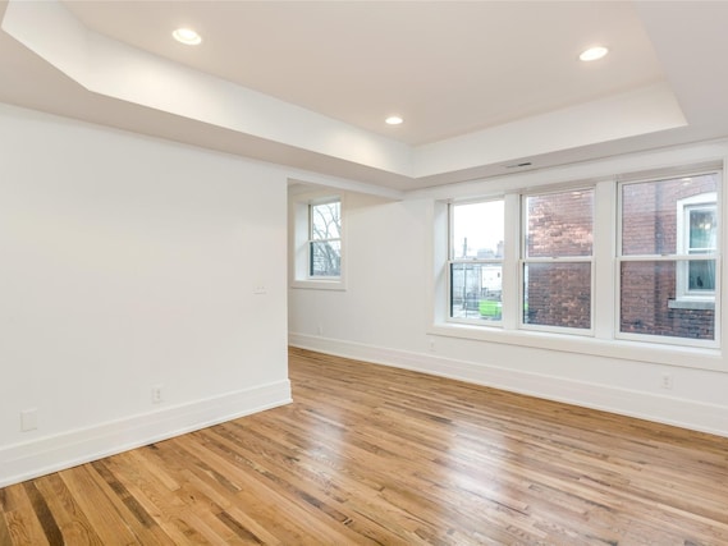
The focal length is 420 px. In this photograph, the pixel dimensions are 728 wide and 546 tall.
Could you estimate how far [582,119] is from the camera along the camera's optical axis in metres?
3.46

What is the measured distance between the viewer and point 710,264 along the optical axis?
3550mm

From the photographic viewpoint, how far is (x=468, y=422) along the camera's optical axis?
11.6ft

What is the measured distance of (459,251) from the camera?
17.4 feet

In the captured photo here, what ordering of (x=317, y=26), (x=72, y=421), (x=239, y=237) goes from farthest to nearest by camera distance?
(x=239, y=237) > (x=72, y=421) > (x=317, y=26)

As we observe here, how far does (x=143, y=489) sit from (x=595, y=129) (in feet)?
13.4

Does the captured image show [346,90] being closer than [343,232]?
Yes

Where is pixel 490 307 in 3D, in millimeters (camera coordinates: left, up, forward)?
(-1494, -408, 4970)

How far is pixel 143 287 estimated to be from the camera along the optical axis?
3198mm

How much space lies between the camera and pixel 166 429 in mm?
3270

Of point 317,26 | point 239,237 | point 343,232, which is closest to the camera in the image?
point 317,26

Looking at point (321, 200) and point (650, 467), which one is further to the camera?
point (321, 200)

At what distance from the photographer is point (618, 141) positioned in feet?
11.0

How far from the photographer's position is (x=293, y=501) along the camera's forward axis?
93.0 inches

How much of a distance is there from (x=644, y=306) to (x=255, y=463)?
11.9ft

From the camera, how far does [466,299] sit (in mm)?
5244

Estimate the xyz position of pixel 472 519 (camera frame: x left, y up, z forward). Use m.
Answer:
(-0.56, -1.28, 2.18)

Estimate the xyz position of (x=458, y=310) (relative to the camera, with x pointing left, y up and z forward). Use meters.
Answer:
(-1.19, -0.47, 5.32)

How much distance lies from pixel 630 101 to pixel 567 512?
115 inches

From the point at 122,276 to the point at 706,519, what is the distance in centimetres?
387

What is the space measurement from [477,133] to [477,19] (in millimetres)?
1921

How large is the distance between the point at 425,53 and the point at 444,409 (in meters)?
2.93
